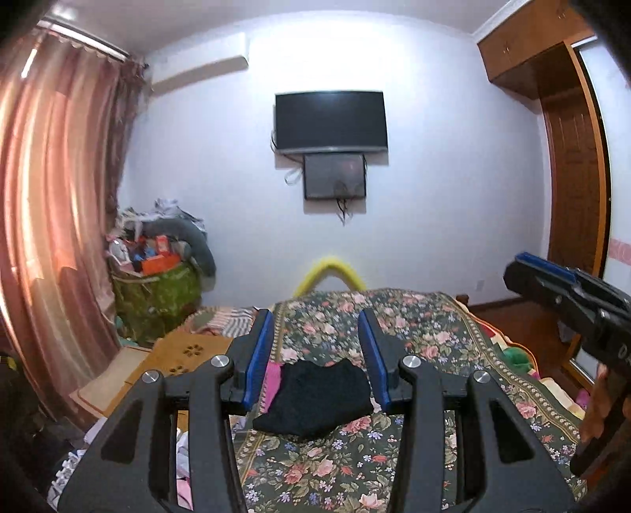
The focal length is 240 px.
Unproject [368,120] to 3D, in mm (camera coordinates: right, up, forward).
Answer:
(334, 858, 1363)

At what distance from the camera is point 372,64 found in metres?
1.31

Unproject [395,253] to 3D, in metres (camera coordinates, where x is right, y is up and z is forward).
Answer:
(0.561, 0.012, 1.656)

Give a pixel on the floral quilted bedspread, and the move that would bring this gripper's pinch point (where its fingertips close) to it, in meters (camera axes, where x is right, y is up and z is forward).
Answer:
(414, 328), offset (0.343, -0.221, 0.642)

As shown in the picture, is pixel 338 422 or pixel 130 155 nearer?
pixel 338 422

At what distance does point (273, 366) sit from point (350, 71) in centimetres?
177.8

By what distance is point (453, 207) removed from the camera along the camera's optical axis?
155.9 cm

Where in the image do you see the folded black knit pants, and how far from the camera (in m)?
[316,399], 0.484 m

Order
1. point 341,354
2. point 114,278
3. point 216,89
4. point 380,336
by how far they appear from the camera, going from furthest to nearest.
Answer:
point 216,89, point 114,278, point 341,354, point 380,336

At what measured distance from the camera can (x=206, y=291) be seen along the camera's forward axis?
69.01 inches

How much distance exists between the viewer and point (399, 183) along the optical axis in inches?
60.28

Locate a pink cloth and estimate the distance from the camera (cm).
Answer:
[272, 379], 58.4 cm

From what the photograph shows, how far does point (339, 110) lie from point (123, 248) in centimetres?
174.9

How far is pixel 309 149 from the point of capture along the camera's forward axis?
142.2 centimetres

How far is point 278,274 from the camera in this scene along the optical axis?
1708mm

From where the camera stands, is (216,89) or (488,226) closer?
(216,89)

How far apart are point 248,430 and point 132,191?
2026 mm

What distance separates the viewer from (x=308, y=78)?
135.4 cm

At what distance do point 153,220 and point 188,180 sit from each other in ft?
1.30

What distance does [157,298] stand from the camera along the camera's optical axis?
127.0cm
